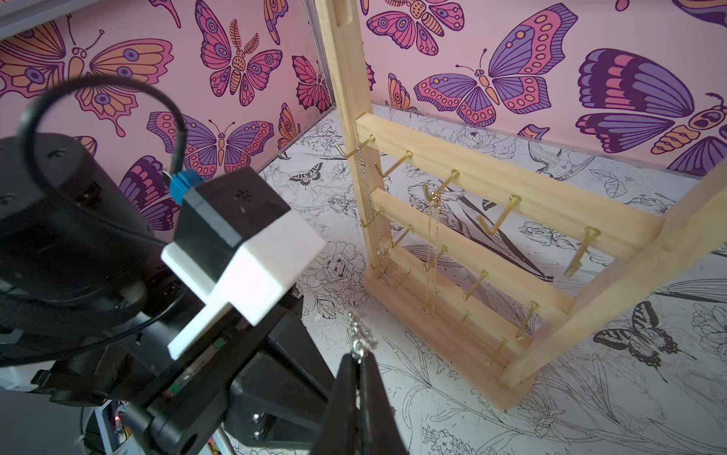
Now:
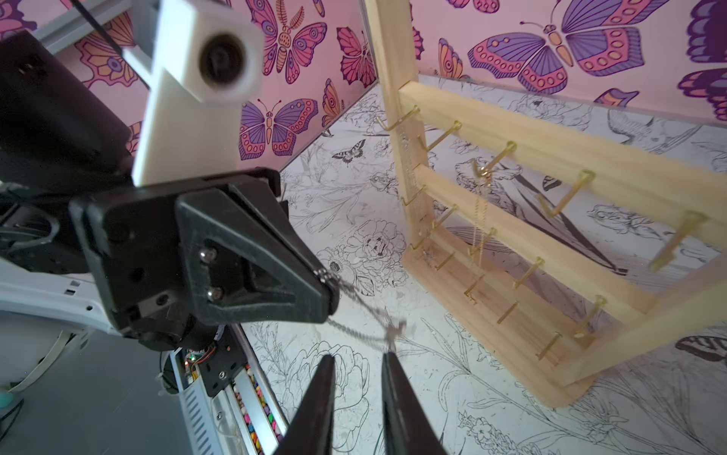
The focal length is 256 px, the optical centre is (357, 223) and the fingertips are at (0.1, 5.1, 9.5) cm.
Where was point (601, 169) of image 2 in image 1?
[524, 194]
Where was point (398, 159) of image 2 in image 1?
[356, 183]
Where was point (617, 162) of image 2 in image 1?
[535, 188]
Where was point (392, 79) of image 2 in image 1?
[349, 110]
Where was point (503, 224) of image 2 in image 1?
[452, 241]
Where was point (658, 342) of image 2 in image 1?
[578, 337]
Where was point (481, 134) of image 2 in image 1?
[429, 162]
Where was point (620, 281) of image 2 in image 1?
[548, 286]
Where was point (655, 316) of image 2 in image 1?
[574, 315]
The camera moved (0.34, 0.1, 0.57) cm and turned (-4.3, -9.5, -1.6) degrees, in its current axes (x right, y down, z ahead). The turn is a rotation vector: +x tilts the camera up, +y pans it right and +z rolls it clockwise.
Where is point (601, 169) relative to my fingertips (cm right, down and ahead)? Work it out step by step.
Match in image 1: (524, 194)
Lens distortion: small
Without the rotation = (524, 194) rotated by (4.3, 9.5, 1.6) degrees = (596, 175)
Disparity in y = 175 - 169 = 6 px, too small to triangulate
Estimated depth ≈ 12.8 cm
Right of the camera ≈ 12.3 cm
Down from the camera ≈ -2.5 cm
Offset = (right, down, depth) - fingertips = (12.3, -2.5, 12.8) - (0.1, 5.1, 9.5) = (12.2, -7.6, 3.3) cm
If I closed now, would that point be between the fingertips? no
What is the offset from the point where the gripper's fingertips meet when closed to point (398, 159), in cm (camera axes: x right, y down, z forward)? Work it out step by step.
Match in image 1: (356, 183)
Lens distortion: small
Without the rotation = (356, 183) rotated by (4.3, 9.5, 1.6) degrees = (401, 163)
Disparity in y = 163 - 159 = 4 px, too small to triangulate
Estimated depth ≈ 26.3 cm
Right of the camera ≈ 4.2 cm
Down from the camera ≈ -6.1 cm
Offset = (right, down, depth) - fingertips = (4.2, -6.1, 26.3) - (0.1, 5.1, 9.5) = (4.1, -11.2, 16.8) cm
If I closed now, would that point be between the fingertips? no
